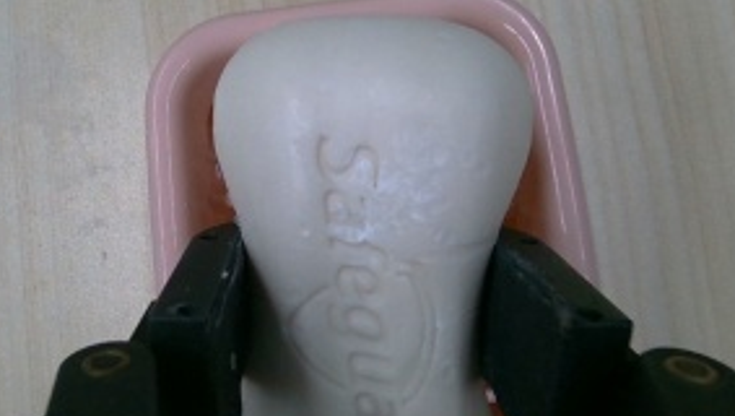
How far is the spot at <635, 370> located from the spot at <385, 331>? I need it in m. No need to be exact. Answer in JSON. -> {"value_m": 0.03}
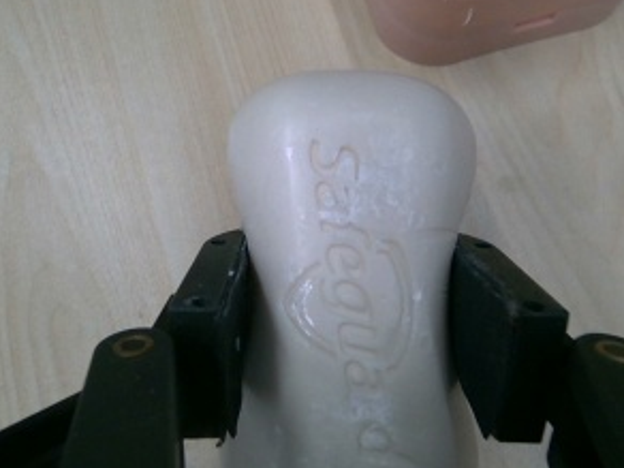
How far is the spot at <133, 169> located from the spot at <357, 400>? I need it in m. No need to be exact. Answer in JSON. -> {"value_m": 0.11}
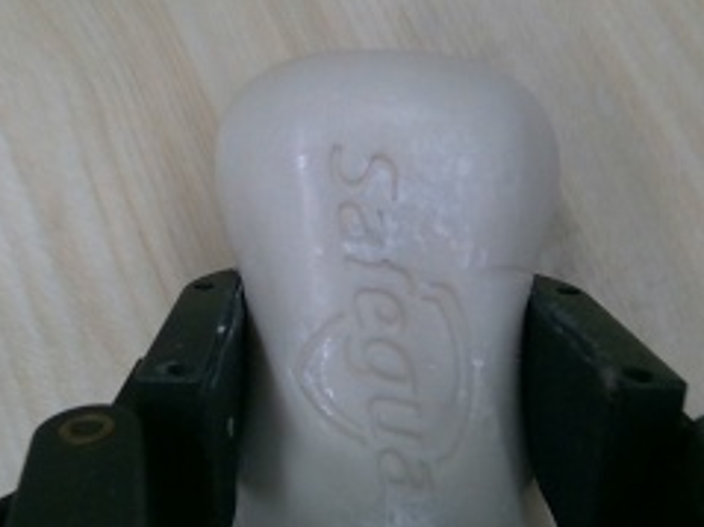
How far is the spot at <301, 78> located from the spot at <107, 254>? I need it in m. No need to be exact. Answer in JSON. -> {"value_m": 0.06}
